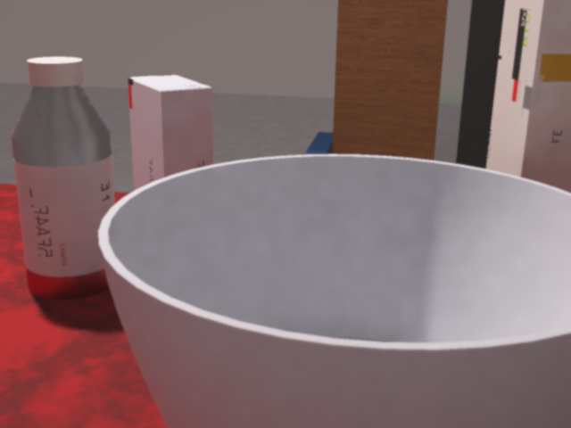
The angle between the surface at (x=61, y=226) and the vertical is 0 degrees.
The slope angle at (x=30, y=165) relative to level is 89 degrees.
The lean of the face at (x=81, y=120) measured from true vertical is 29 degrees.
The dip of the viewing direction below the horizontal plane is 19 degrees.
